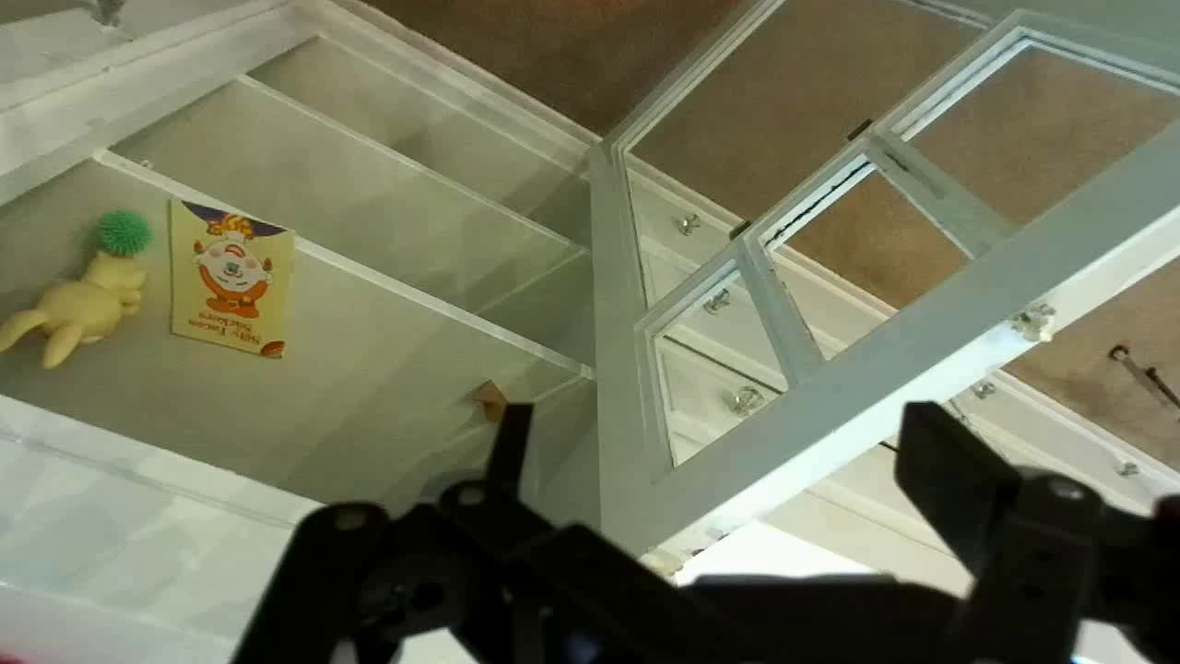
Is the breadth of the card smaller than 0.3 meters? True or false?
true
Find the depth of the small spiky green ball. Give it in m. No need to be exact.
I'd estimate 0.59 meters.
Report the depth value at the card. Give it in m. No need to be exact.
0.63 meters from the camera.
